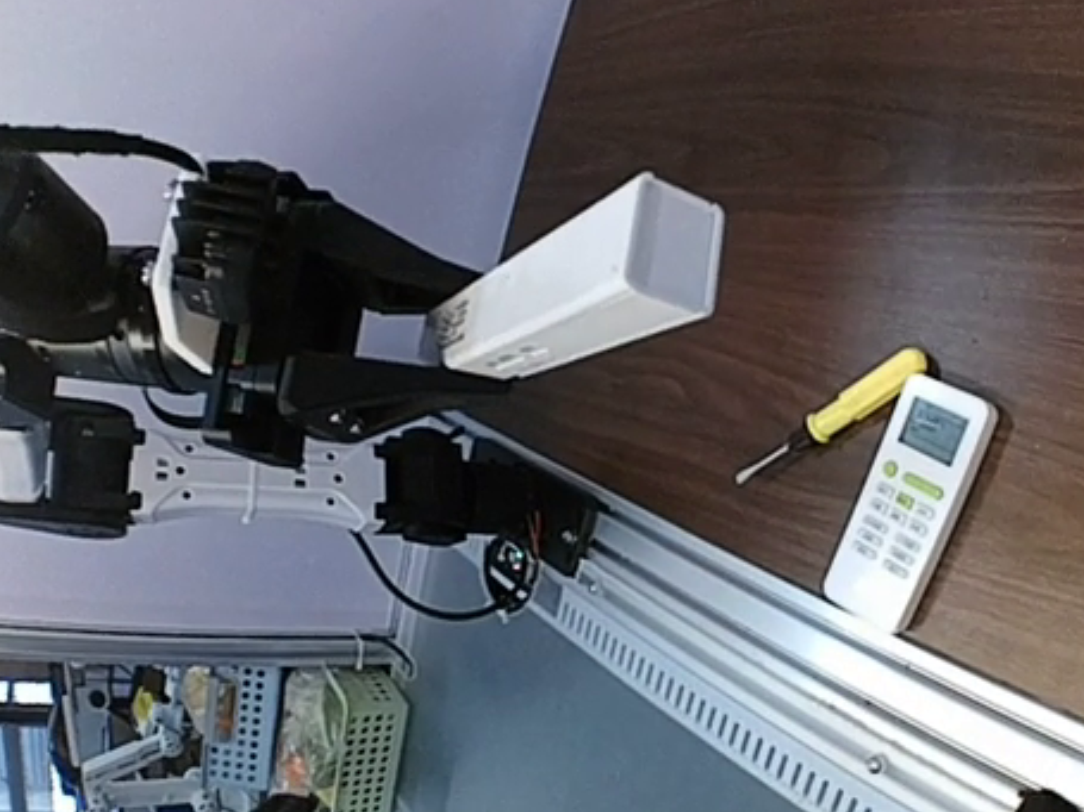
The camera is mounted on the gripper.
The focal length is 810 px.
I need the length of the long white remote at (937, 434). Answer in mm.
~135 millimeters

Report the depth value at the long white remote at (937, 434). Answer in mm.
~409 millimeters

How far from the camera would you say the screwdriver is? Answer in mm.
~442 millimeters

